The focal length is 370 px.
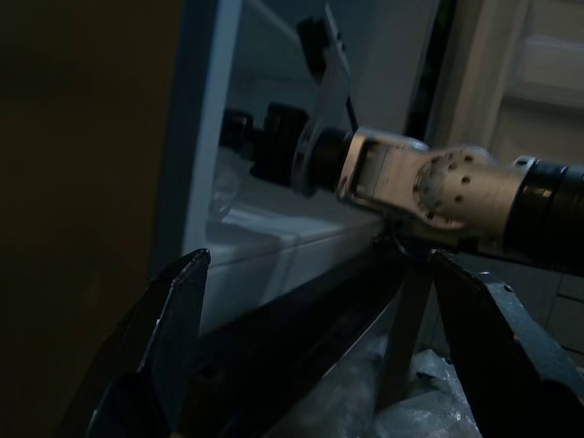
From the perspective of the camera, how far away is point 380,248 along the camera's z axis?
1.746 ft

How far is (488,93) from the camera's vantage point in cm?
47.4

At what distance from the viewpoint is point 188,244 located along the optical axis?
0.515 feet

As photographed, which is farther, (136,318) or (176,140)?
(176,140)

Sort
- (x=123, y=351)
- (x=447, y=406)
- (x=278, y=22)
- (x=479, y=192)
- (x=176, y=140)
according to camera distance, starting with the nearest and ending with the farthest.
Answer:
(x=123, y=351) → (x=176, y=140) → (x=479, y=192) → (x=278, y=22) → (x=447, y=406)

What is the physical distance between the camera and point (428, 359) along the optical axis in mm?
743

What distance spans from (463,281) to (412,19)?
0.52 meters

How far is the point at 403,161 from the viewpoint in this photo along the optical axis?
0.24m

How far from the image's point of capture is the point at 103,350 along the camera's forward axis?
0.231ft

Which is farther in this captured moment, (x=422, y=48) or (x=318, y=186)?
(x=422, y=48)

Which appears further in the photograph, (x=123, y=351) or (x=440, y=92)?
(x=440, y=92)

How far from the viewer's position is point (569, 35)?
0.49 m

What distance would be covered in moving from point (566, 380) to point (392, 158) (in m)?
0.20

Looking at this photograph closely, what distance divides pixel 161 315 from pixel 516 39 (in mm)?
571

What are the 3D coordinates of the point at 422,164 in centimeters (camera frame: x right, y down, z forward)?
(8.5, -3.6, 23.8)

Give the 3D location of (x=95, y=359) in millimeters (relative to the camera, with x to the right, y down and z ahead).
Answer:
(-38, 27, 69)

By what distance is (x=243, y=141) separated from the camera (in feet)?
0.94

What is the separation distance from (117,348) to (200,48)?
0.12m

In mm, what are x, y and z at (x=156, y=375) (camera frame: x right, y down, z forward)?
(-26, 29, 68)

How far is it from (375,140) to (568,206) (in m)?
0.12

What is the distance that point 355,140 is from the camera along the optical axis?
10.07 inches

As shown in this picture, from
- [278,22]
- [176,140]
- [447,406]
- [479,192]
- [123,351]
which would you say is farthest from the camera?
[447,406]
